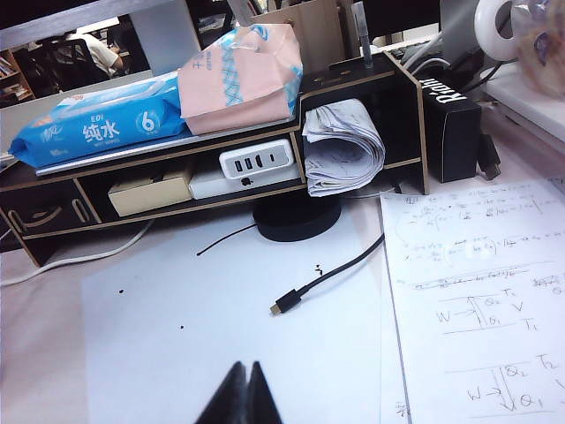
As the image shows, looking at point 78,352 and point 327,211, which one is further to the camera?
point 327,211

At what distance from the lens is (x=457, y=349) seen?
0.869 feet

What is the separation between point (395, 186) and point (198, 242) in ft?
0.779

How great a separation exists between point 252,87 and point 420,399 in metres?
0.296

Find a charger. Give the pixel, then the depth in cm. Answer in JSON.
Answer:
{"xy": [257, 159], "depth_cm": 42.7}

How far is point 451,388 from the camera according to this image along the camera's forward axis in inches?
9.53

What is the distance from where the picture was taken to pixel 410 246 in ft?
1.207

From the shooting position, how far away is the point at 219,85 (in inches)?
15.63

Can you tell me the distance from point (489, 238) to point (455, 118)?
0.132m

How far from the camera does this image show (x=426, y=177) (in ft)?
1.405

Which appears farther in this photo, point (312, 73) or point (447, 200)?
point (312, 73)

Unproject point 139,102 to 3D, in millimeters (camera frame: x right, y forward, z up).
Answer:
(-154, 419, 112)

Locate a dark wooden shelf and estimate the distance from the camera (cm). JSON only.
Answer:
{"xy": [353, 84], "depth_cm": 48.5}

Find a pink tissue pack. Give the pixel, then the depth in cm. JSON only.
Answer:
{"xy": [237, 79], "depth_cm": 39.5}

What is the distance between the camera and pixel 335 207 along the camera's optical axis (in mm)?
429

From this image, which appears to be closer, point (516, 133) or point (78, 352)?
point (78, 352)

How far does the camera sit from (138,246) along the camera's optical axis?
0.492 m

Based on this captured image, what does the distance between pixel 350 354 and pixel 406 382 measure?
0.044 metres

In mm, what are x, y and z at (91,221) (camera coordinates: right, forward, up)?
(-228, 469, -12)

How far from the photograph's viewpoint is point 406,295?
316mm
